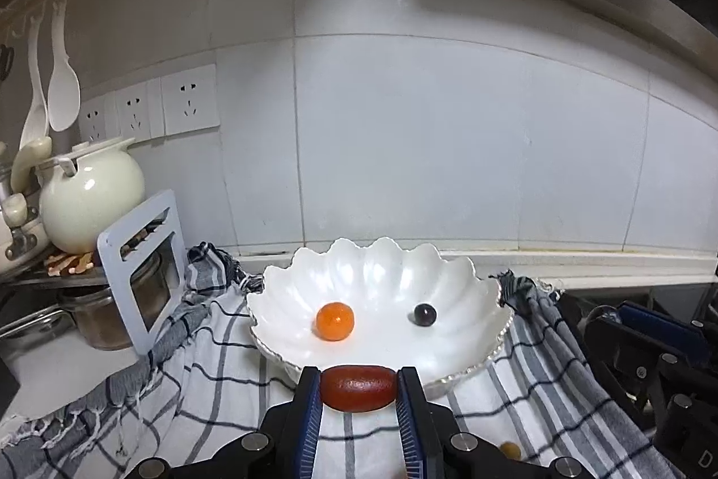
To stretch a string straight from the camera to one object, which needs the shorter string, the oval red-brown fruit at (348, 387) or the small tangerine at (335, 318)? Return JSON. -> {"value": "the oval red-brown fruit"}
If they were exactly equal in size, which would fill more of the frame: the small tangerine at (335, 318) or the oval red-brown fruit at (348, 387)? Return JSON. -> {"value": "the oval red-brown fruit"}
